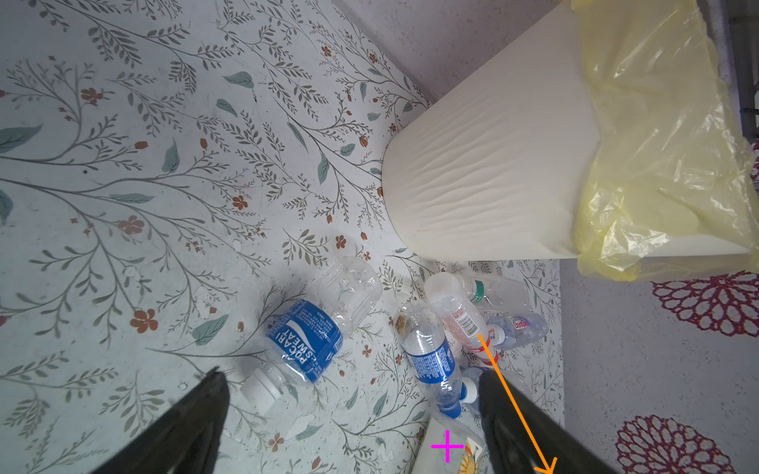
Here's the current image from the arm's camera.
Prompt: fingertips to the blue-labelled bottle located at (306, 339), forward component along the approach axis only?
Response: 0.112 metres

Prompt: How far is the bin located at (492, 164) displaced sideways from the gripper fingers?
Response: 0.135 metres to the right

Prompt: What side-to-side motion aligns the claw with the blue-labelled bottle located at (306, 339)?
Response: 0.043 metres to the left

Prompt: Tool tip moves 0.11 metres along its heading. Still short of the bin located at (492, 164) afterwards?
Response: Yes

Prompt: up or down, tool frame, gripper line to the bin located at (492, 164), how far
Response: 0.030 metres up

